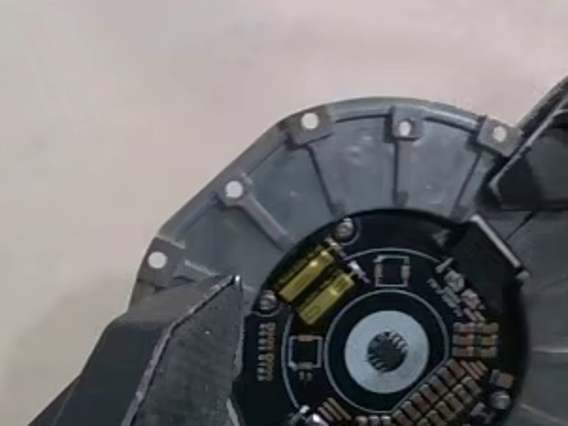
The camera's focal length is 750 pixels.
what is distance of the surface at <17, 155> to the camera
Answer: 29.8 cm
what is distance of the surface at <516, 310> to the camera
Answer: 12.3 cm
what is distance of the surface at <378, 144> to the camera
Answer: 12.4 cm
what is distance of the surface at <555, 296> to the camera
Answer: 12.3 cm
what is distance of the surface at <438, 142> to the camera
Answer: 12.5 cm
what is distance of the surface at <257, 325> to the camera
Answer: 12.4 cm
